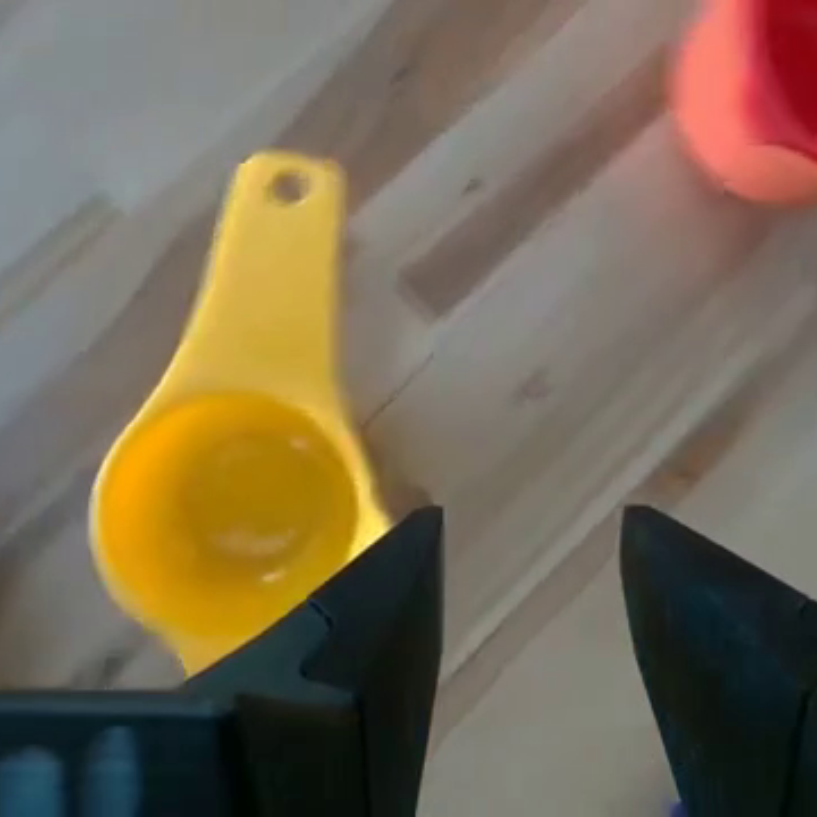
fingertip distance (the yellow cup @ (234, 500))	0.142 m
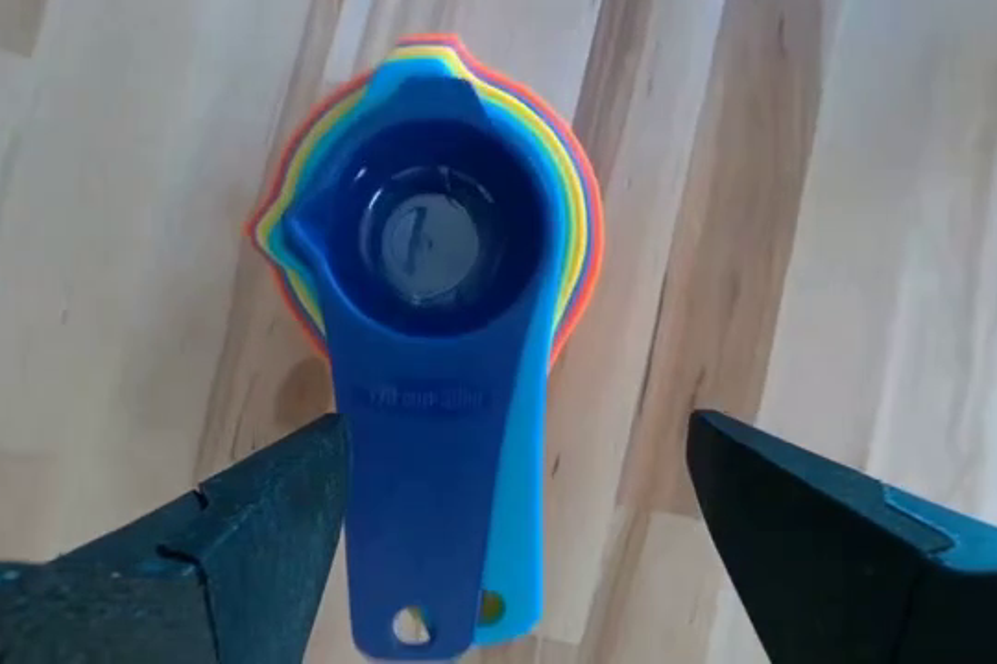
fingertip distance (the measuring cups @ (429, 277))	0.051 m
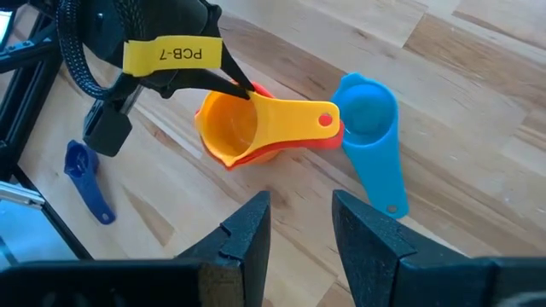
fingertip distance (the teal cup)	0.166 m
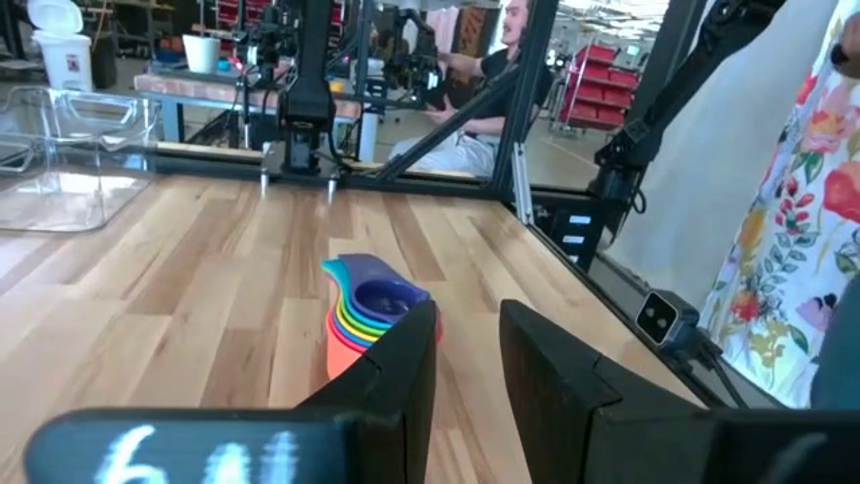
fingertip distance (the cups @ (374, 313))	0.196 m
